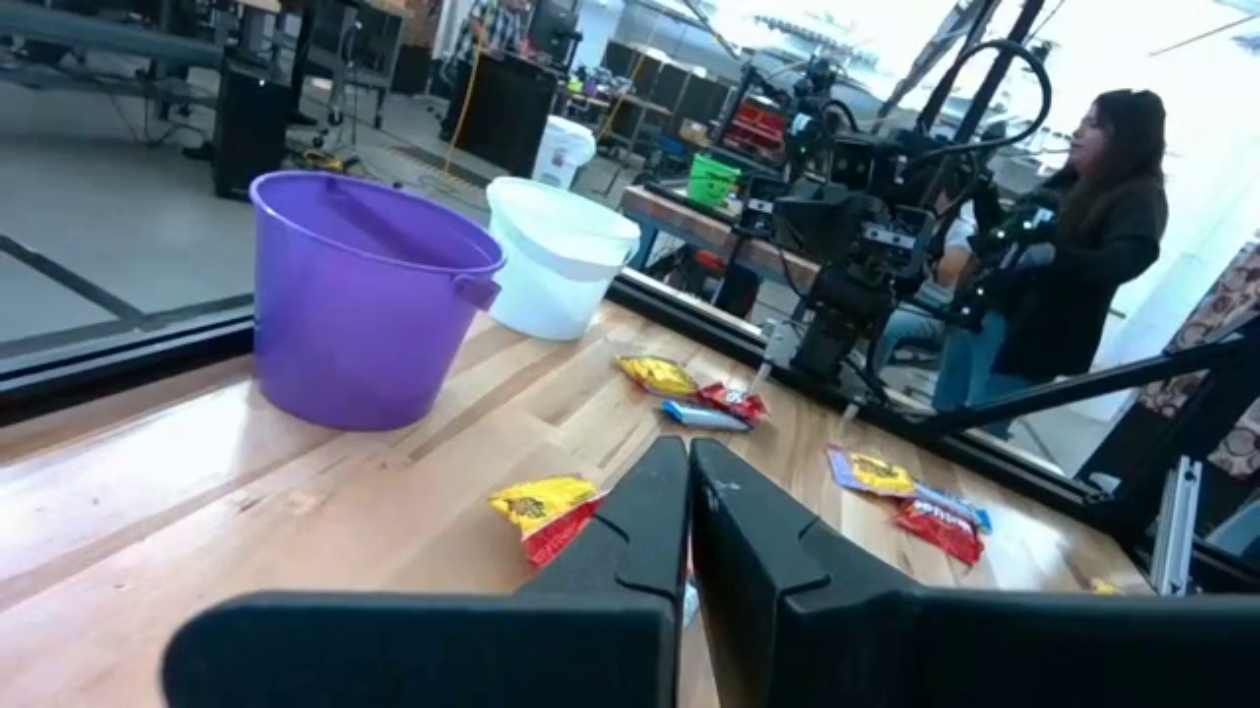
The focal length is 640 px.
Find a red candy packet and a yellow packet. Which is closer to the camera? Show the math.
Red candy packet: at (926, 520), depth ≈ 54.6 cm
Yellow packet: at (658, 374), depth ≈ 60.9 cm
Compare the depths: 54.6 < 60.9
Closer: red candy packet
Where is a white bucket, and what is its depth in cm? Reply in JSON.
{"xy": [566, 238], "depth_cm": 56.0}
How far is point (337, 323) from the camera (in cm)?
34.1
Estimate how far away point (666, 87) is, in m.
4.259
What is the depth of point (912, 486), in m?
0.593
